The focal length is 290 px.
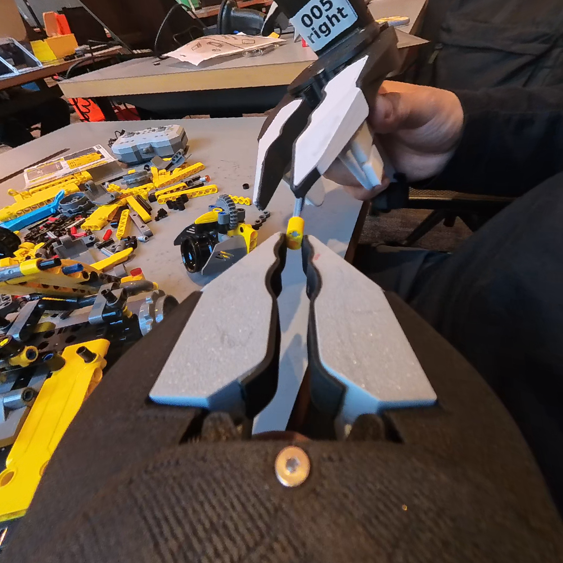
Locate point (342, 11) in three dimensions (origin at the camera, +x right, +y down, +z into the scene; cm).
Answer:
(4.2, -18.6, 18.6)

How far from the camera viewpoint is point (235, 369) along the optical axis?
0.072 metres

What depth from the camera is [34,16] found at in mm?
4440

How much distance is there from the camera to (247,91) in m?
0.530

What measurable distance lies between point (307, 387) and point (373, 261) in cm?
20.8

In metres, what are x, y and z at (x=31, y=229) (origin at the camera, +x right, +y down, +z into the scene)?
(-0.293, -0.063, 0.354)

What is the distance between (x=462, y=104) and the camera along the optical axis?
8.49 inches

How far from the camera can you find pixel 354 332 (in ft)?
0.263

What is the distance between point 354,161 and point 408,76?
858mm

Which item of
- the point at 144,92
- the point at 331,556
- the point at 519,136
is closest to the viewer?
the point at 331,556

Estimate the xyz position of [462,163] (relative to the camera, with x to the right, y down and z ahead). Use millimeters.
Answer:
(158, -103, 239)

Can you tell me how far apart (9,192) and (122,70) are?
458 millimetres

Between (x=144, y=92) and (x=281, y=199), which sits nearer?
(x=281, y=199)

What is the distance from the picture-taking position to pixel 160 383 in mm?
70

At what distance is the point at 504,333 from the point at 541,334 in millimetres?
15

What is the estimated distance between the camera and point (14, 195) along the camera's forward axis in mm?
389

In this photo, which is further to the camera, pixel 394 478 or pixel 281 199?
pixel 281 199

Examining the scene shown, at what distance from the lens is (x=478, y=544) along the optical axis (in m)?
0.043

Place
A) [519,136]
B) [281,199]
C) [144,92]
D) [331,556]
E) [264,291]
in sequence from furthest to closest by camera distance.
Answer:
1. [144,92]
2. [281,199]
3. [519,136]
4. [264,291]
5. [331,556]

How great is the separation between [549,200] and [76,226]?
0.427 meters

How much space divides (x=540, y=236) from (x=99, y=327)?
9.81 inches

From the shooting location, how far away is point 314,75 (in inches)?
7.28

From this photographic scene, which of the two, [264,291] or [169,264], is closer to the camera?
[264,291]
